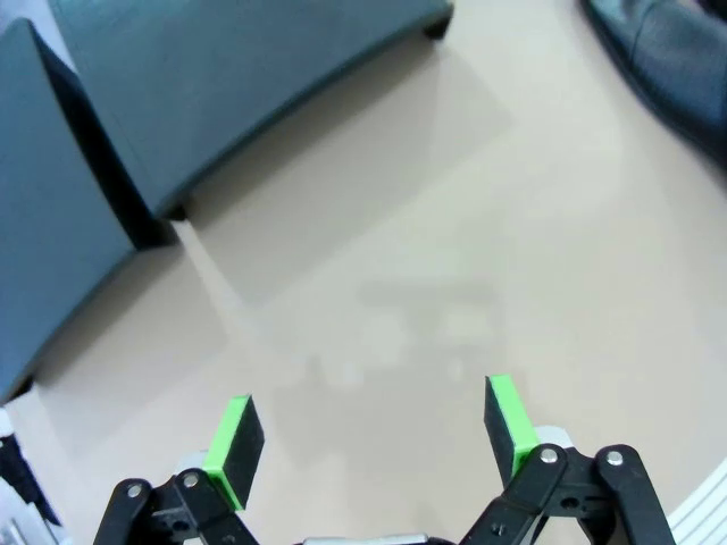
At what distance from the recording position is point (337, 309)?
264mm

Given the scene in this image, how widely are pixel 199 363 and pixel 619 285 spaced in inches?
11.59

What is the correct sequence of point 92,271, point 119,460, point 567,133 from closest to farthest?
point 92,271
point 567,133
point 119,460

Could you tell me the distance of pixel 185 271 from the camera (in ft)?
0.935

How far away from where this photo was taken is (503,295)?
0.817 ft

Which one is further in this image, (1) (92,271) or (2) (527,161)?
(2) (527,161)

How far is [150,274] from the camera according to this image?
0.951 ft

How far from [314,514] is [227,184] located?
24.3 centimetres

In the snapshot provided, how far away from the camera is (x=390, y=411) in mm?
252

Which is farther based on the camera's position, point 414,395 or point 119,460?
point 119,460

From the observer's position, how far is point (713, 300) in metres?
0.222

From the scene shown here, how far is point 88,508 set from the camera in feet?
0.919

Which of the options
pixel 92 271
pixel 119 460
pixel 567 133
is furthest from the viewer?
pixel 119 460

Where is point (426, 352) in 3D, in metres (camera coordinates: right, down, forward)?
(0.039, 0.046, 0.253)

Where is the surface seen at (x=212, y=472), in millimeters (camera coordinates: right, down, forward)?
(-43, 55, 103)

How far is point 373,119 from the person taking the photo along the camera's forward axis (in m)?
0.274

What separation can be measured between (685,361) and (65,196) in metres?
0.437

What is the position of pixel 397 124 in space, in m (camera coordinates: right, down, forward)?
(0.022, -0.107, 0.271)

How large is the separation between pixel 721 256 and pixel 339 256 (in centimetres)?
28.5

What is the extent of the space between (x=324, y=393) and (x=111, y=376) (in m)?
0.182

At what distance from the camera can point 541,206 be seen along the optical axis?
250 millimetres

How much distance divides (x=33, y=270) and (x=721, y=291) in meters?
0.494

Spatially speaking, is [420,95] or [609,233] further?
[420,95]
